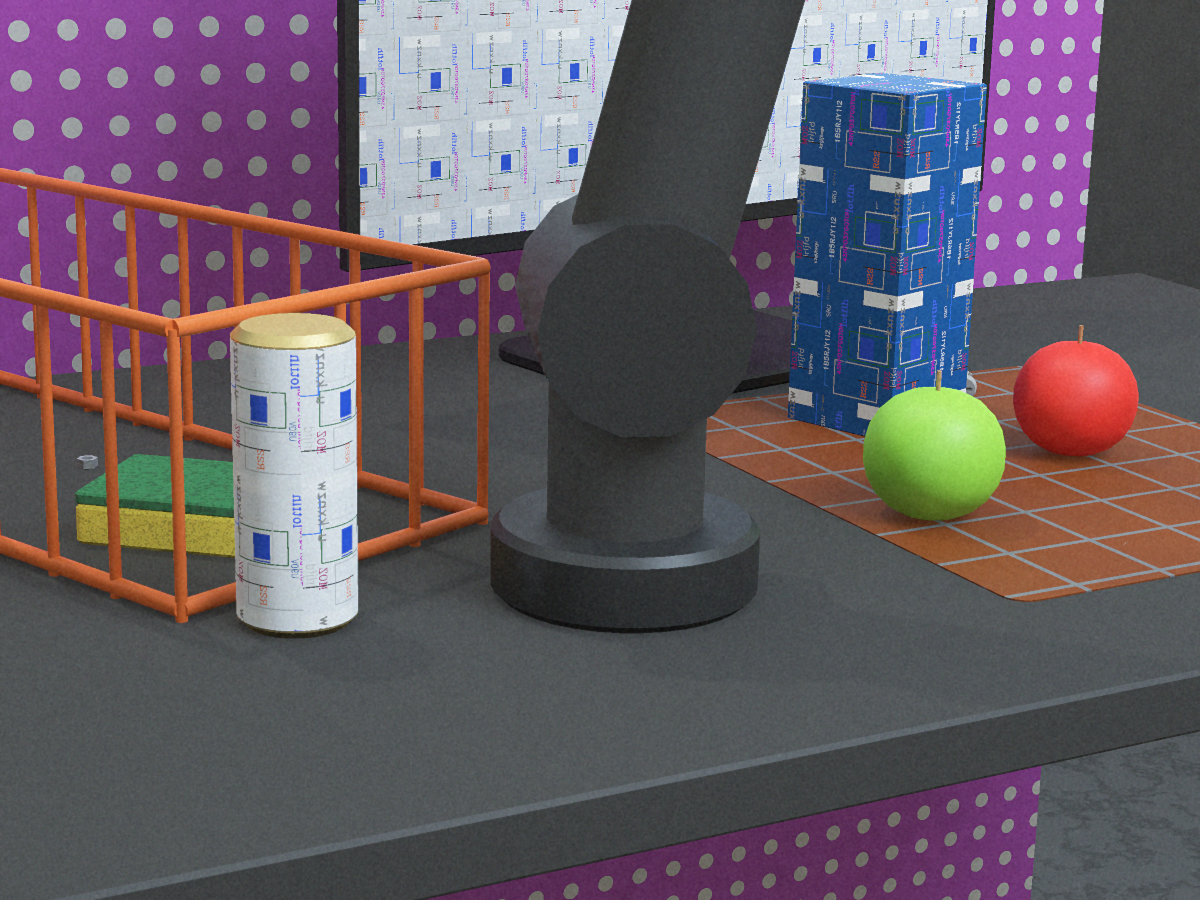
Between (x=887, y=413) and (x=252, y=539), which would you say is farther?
(x=887, y=413)

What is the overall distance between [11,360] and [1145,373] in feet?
2.454

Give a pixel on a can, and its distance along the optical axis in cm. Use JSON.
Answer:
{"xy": [294, 474], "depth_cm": 94.3}

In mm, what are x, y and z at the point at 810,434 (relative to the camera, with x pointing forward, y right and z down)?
(1305, 123, -9)

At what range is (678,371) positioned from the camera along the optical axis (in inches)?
37.76

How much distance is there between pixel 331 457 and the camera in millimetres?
948

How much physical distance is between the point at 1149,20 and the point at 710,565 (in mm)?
2365

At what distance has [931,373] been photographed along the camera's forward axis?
51.51 inches

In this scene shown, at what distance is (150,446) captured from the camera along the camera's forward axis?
1253 millimetres

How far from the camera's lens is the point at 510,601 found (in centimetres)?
100.3

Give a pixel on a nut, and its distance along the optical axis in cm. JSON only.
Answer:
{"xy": [87, 462], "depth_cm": 120.6}

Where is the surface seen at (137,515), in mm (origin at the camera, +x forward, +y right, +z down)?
(1072, -222, 31)

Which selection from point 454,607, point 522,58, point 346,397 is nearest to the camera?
point 346,397

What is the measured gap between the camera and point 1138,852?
2.711m

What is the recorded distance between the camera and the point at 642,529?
993 mm

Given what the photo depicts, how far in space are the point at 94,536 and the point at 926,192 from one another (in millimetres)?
504

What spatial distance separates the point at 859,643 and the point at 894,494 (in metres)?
0.168

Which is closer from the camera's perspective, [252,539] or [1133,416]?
[252,539]

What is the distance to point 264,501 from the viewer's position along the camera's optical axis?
0.948 metres
